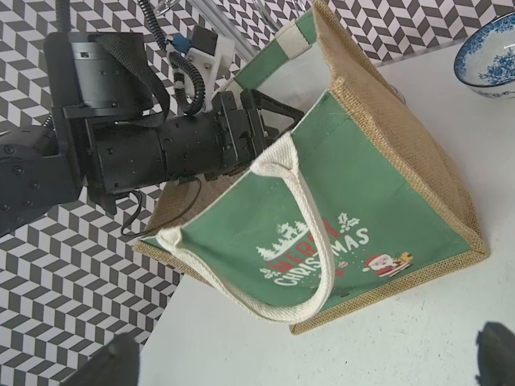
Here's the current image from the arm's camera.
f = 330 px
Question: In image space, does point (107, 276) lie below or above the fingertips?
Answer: Above

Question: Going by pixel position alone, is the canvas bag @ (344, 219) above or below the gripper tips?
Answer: Above

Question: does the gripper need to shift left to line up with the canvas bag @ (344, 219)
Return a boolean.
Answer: False

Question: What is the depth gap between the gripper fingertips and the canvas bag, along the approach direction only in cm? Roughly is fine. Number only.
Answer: 18

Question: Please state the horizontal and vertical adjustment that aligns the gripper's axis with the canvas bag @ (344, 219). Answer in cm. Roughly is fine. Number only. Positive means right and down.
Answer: [5, 9]

